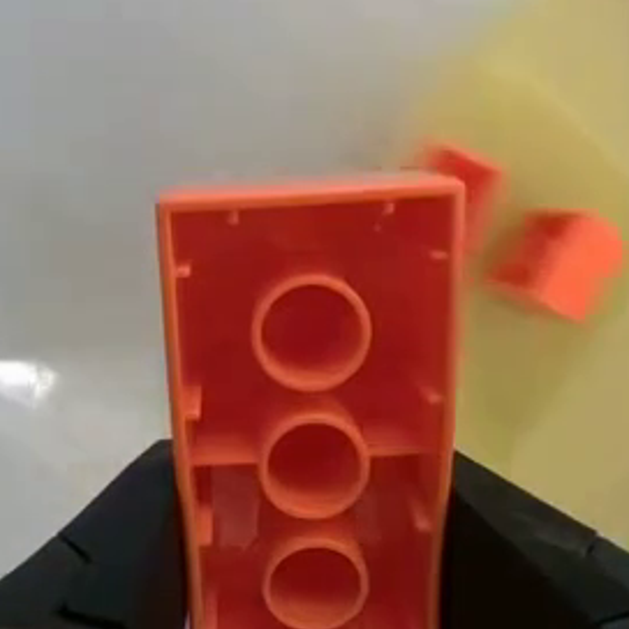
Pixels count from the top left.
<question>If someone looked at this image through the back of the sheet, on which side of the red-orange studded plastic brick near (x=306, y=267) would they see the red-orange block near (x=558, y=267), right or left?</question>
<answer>left</answer>
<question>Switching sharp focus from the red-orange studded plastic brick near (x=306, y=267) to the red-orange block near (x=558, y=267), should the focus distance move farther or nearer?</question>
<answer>farther</answer>
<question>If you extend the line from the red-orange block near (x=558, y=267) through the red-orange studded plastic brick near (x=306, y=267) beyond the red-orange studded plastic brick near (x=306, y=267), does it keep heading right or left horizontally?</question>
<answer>left</answer>
